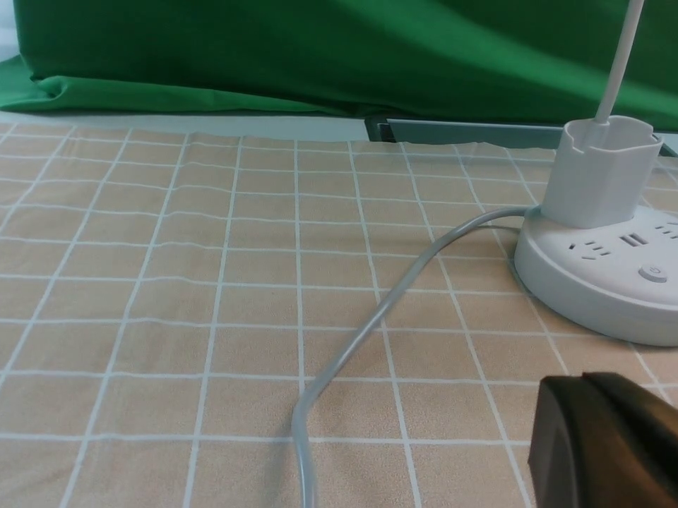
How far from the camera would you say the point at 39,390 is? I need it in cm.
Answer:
32.1 cm.
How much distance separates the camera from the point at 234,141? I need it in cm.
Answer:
58.9 cm.
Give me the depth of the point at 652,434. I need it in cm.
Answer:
9.4 cm.
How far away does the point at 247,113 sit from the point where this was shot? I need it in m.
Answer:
0.648 m.
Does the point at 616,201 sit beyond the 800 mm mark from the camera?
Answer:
No.
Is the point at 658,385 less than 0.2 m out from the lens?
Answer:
No.
